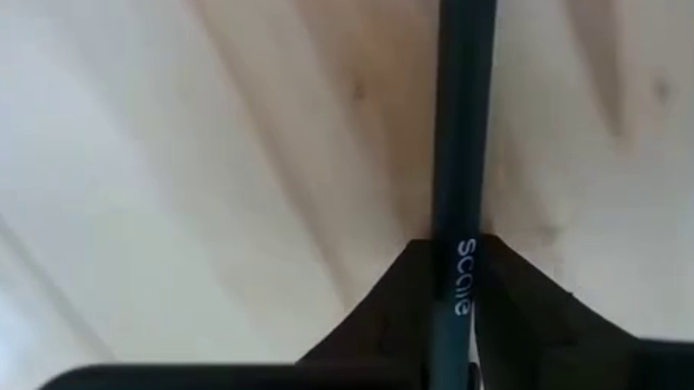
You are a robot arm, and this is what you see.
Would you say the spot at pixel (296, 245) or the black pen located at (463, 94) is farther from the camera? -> spot at pixel (296, 245)
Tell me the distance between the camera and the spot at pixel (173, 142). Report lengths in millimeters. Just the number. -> 103
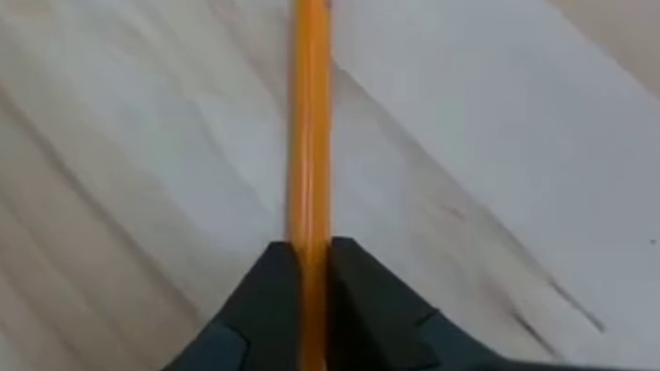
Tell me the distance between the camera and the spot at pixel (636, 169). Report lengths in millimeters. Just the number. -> 126
